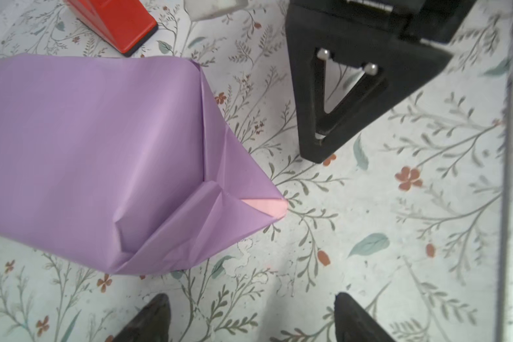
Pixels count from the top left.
jaw alignment to the red tape dispenser at x=109, y=9: 16 cm to the left and 14 cm up
jaw alignment to the lilac paper at x=109, y=171: 8 cm to the left and 4 cm up
axial distance tip to the red tape dispenser at x=109, y=9: 25 cm
distance camera to the lilac paper at x=109, y=171: 13 cm
